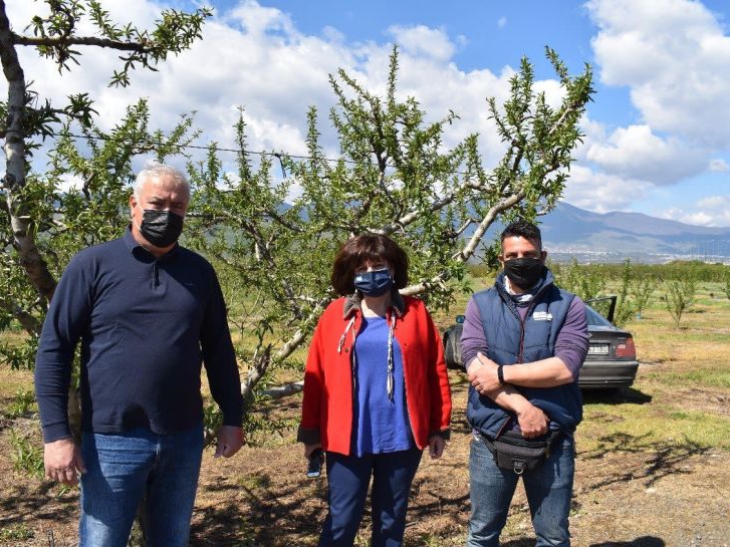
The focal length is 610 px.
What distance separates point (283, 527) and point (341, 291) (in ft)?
8.26

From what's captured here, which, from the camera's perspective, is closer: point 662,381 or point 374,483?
point 374,483

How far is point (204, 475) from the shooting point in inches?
226

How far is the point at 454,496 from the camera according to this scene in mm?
5194

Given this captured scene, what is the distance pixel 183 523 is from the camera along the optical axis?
2.41m

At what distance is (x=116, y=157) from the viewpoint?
10.4 ft

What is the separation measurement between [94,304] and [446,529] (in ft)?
10.8

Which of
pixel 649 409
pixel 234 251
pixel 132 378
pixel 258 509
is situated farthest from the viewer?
pixel 649 409

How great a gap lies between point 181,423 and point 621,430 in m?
6.74

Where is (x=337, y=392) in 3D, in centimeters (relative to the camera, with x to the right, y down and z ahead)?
(-12, 52, 268)

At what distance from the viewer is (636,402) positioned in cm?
938

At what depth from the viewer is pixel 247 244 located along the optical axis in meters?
6.07

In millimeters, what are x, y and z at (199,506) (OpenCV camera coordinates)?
(-1354, 1903, 4985)

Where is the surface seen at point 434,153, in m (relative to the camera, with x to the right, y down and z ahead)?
(0.59, -1.03, 5.24)

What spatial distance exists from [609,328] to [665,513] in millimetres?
4650

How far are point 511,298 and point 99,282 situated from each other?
1764 millimetres

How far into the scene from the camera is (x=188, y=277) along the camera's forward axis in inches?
91.1

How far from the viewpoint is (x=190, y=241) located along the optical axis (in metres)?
5.52

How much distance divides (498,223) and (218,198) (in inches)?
90.6

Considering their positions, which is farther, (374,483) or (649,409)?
(649,409)

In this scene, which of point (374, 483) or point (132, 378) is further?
point (374, 483)

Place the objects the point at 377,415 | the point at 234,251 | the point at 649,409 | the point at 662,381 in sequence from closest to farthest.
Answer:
the point at 377,415
the point at 234,251
the point at 649,409
the point at 662,381

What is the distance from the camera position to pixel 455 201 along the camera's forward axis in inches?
193
